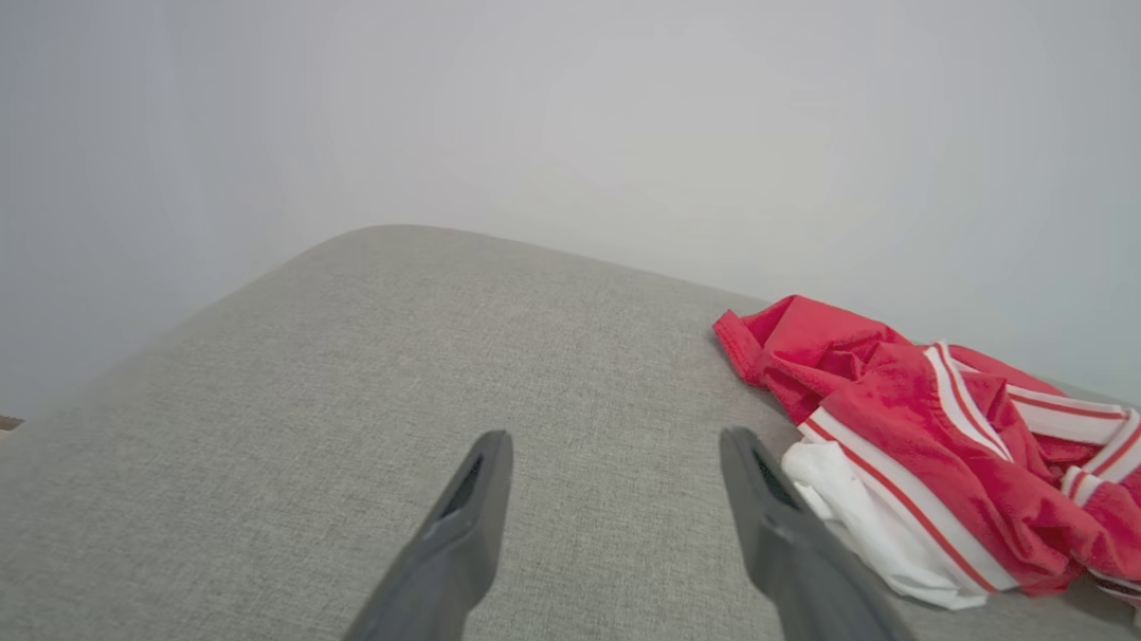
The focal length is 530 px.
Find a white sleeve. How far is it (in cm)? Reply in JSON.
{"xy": [858, 516], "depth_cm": 22.4}
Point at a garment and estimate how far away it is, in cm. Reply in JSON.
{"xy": [1028, 488], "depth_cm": 20.1}
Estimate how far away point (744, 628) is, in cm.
21.1
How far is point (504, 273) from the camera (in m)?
0.43
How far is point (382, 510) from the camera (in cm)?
22.5
